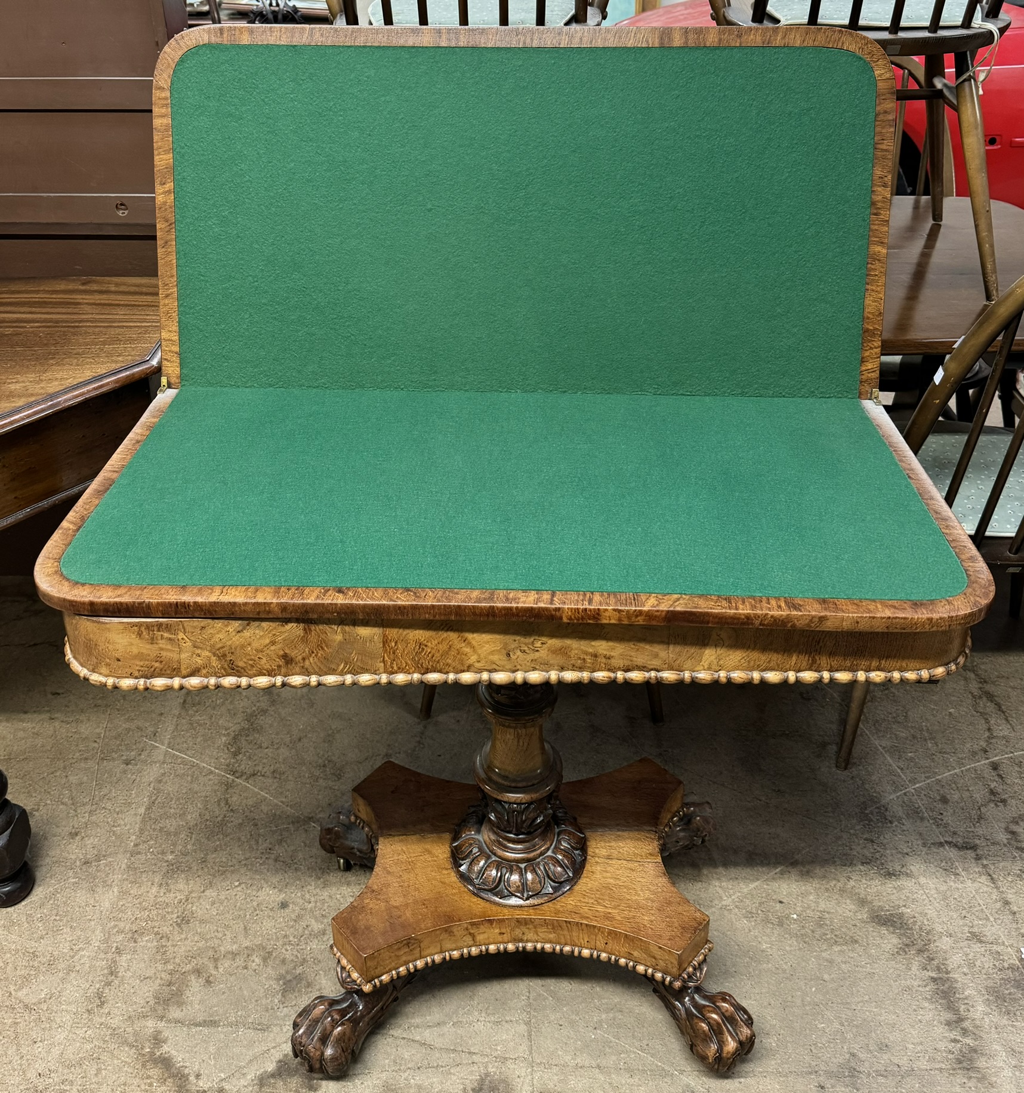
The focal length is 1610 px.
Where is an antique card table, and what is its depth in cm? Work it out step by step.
Location: (519, 447)
Edge pixels: (489, 952), (542, 34)
Apparent size = sqrt((542 - 489)^2 + (952 - 34)^2) = 920 px
Actual size: about 100.0 cm
Depth = focal length * actual size / apparent size = 1610 * 100.0 / 920 = 175.0 cm
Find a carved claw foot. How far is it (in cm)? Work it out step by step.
Location: (339, 1027)
Edge pixels: (296, 1058), (411, 976)
Apparent size = sqrt((411 - 296)^2 + (1058 - 976)^2) = 141 px
Actual size: about 15.0 cm
Depth = focal length * actual size / apparent size = 1610 * 15.0 / 141 = 171.3 cm
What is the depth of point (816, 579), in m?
1.45
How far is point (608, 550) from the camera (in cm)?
147.6
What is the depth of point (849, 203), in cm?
176.7
